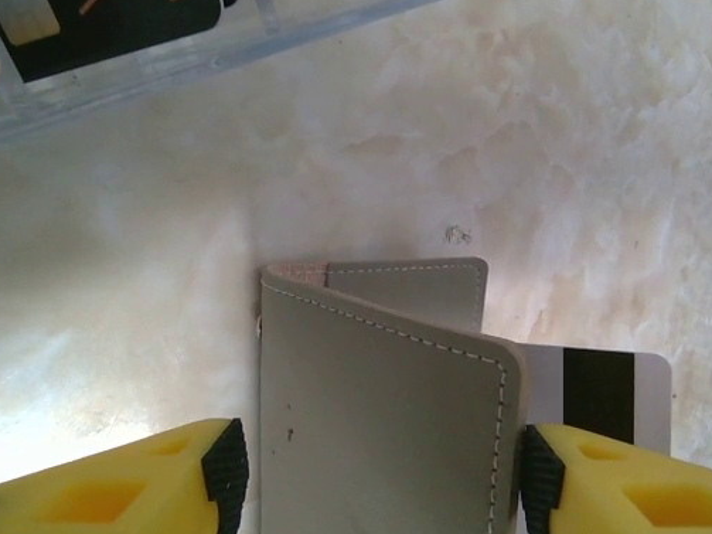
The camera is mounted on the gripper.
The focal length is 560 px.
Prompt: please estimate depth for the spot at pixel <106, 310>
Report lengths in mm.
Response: 128 millimetres.

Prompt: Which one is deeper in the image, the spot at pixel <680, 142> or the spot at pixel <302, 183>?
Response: The spot at pixel <680, 142>.

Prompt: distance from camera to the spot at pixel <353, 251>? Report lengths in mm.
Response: 170 millimetres.

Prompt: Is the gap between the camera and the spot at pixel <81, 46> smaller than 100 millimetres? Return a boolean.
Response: True

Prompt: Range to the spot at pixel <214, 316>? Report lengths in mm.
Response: 145 millimetres.

